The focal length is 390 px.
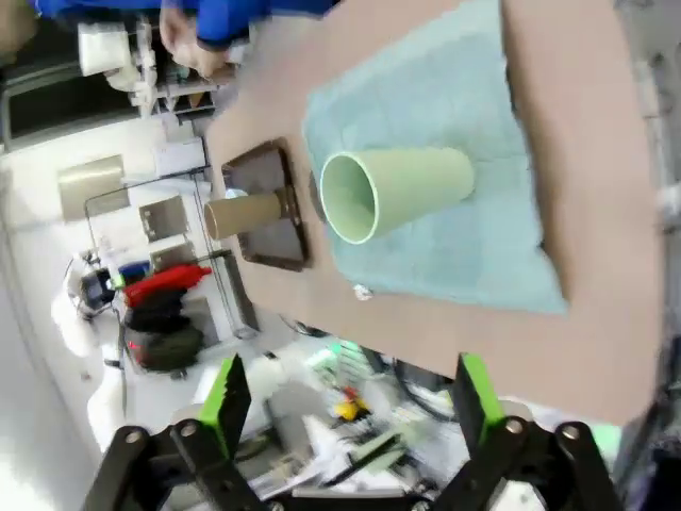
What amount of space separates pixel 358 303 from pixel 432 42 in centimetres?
47.3

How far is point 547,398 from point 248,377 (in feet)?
2.79

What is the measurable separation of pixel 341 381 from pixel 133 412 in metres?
3.77

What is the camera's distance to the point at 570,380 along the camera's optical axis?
38.3cm

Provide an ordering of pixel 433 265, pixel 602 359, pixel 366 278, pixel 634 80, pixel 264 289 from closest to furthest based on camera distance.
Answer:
pixel 634 80 < pixel 602 359 < pixel 433 265 < pixel 366 278 < pixel 264 289

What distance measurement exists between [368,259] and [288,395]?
396.9cm

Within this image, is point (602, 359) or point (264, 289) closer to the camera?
point (602, 359)

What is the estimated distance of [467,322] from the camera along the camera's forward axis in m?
0.50

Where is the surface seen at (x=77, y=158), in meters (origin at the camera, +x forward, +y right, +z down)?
(3.400, -2.920, -1.159)

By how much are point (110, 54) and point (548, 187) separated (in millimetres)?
3329

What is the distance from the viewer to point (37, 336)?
3238mm

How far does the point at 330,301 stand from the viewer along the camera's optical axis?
80.1cm

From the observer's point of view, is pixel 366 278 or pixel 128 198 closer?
pixel 366 278

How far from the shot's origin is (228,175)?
1.05 meters

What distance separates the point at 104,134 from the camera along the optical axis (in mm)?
3543

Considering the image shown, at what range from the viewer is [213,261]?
4317 mm

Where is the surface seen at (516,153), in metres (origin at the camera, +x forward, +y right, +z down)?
(0.356, 0.175, -0.112)

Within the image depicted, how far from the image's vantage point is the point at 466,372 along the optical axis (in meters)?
0.12

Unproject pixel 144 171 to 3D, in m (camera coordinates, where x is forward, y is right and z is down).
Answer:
(3.840, -2.240, -1.031)

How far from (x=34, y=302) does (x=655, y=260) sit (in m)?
4.71

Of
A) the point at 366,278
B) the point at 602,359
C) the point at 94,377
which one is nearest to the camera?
the point at 602,359

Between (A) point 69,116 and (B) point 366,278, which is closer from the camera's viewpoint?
(B) point 366,278

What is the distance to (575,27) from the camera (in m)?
0.26
